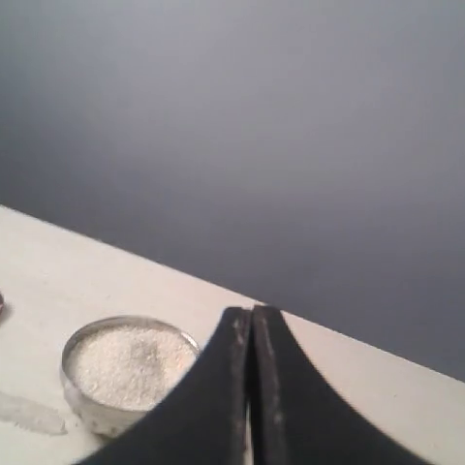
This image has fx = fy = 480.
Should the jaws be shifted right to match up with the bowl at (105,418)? no
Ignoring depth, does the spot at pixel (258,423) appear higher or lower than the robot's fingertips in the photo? lower
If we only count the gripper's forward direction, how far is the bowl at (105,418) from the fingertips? 22.5 cm
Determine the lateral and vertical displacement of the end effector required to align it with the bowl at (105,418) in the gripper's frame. left: 12.6 cm, then down: 23.9 cm
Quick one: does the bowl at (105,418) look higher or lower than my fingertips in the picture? lower
